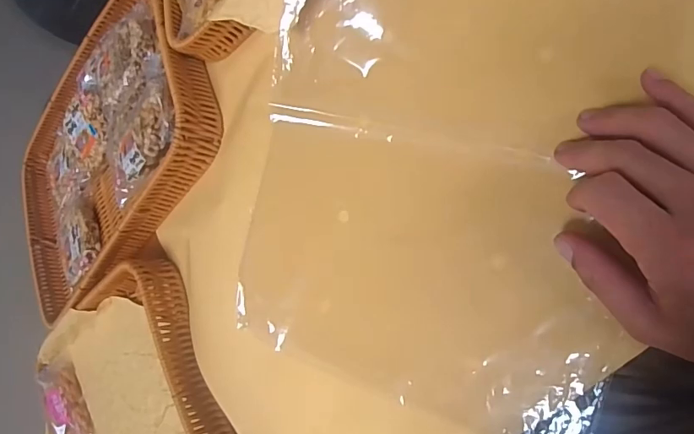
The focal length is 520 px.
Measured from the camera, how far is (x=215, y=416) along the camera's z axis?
1.246 ft

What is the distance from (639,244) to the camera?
0.179 m

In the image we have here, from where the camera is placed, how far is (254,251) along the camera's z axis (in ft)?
1.192

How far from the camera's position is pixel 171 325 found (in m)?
0.402

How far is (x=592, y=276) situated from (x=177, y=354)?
12.37 inches

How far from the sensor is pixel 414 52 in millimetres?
303

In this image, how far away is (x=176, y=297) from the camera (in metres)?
0.418

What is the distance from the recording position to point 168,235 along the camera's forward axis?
17.16 inches

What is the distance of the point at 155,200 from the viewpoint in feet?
1.363

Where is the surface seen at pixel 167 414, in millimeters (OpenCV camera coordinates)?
(-174, 171, 430)

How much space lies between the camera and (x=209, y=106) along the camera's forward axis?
40.5cm

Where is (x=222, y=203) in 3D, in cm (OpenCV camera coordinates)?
(-9.6, -1.0, 38.9)

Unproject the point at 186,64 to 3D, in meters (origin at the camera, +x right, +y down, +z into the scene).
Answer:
(-0.142, -0.124, 0.414)
